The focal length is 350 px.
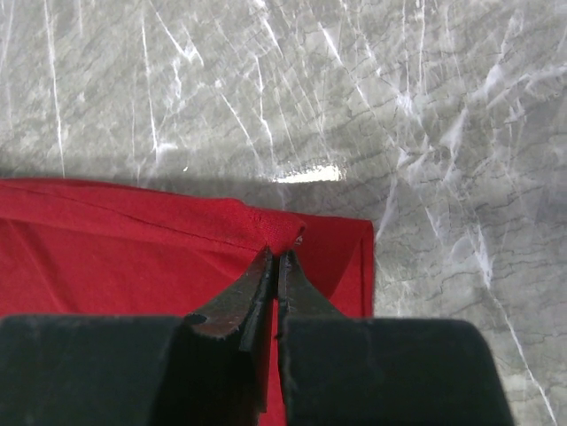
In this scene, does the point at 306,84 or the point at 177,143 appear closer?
the point at 306,84

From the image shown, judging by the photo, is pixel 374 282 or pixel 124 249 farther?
pixel 124 249

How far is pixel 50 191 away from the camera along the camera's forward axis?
0.29 meters

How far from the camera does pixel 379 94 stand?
0.18 m

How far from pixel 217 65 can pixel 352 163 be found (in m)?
0.11

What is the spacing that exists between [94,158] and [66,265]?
0.11m

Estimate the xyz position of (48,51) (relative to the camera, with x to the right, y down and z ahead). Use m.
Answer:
(-0.208, -0.137, 0.296)

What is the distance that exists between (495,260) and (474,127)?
0.07 m

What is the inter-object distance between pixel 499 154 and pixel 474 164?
0.037 ft

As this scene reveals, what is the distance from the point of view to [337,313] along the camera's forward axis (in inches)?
3.22

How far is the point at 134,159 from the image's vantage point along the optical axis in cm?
27.0

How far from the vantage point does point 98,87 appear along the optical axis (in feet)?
0.90

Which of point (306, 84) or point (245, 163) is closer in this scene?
point (306, 84)

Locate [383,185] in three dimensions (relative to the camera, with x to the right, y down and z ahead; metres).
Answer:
(0.050, -0.014, 0.189)

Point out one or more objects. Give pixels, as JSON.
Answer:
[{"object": "hem", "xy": [283, 232]}]

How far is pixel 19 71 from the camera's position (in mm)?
318

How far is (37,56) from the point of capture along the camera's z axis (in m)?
0.30

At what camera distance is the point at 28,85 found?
316 mm
